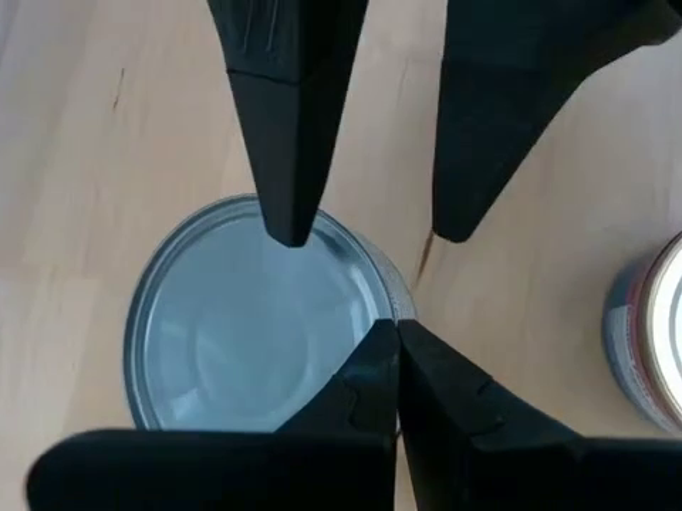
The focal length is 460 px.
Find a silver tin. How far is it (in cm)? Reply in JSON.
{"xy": [255, 311], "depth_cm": 11.9}
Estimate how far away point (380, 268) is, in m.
0.115
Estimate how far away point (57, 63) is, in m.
0.236
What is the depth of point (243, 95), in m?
0.090
